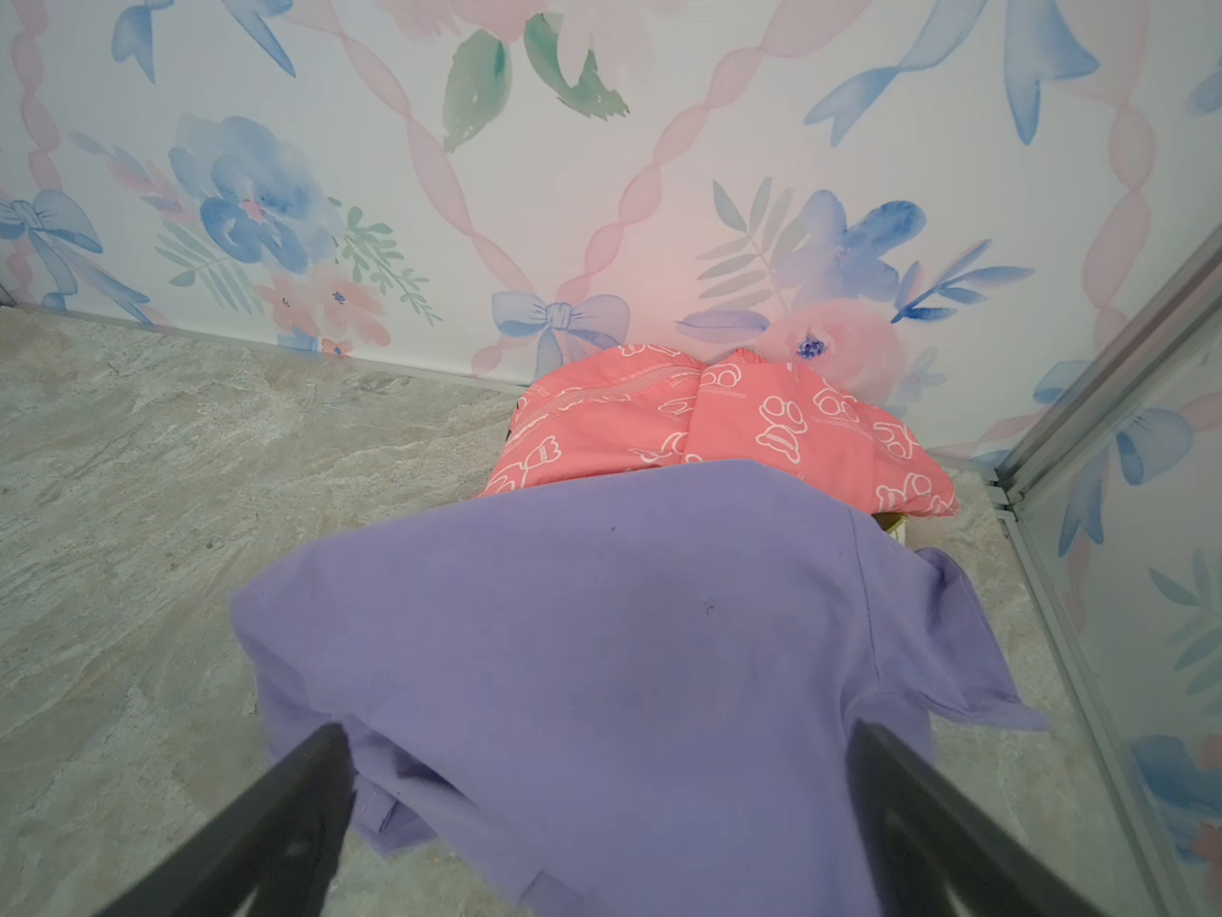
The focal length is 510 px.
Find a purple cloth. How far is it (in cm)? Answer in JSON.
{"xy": [622, 635], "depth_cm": 26.4}
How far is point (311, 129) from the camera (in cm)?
43.7
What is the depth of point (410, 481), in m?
0.476
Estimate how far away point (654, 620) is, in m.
0.266
